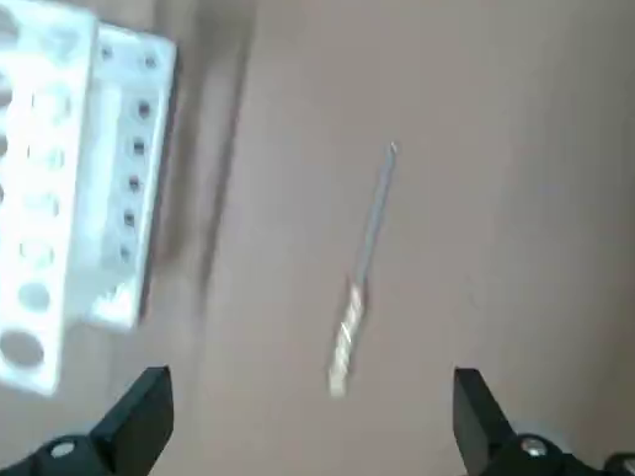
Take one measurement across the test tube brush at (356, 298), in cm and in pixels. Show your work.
Physical size ≈ 20.0 cm
Opposite edges: (333, 396), (393, 142)
Apparent size = √((393 − 333)² + (396 − 142)²) = 261 px
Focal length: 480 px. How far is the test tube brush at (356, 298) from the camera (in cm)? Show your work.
Distance = focal length × physical size ÷ apparent size = 480 × 20.0 ÷ 261 = 36.8 cm
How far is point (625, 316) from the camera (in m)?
0.333
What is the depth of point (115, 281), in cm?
34.0
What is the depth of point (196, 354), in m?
0.377
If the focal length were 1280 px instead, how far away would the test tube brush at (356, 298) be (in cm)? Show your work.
Distance = focal length × physical size ÷ apparent size = 1280 × 20.0 ÷ 261 = 98.1 cm
